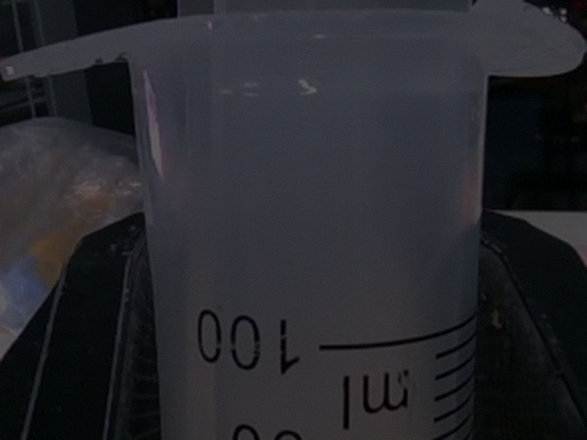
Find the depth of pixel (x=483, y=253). 8.1 cm
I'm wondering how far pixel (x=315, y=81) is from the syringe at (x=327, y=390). 2.7 cm
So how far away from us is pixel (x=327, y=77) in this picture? 6.8 cm
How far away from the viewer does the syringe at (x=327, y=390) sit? 7.1 cm
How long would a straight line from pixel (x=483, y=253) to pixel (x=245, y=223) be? 2.5 cm
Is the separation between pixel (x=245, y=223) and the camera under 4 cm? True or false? False
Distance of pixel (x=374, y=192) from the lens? 7.0 cm
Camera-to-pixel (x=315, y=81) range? 6.8 cm
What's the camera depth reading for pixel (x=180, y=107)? 7.1 cm
